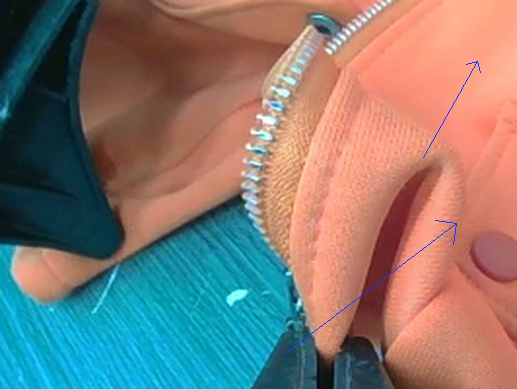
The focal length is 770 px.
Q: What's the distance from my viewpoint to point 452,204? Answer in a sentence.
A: Its depth is about 0.133 m.
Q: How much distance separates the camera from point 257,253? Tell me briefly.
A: Somewhere near 0.307 m.
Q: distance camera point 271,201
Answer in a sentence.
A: That's 0.134 m.
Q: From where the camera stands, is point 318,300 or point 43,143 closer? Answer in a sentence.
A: That's point 318,300.
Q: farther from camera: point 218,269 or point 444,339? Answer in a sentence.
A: The more distant is point 218,269.
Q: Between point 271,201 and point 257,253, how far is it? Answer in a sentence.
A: It comes to 0.174 m.
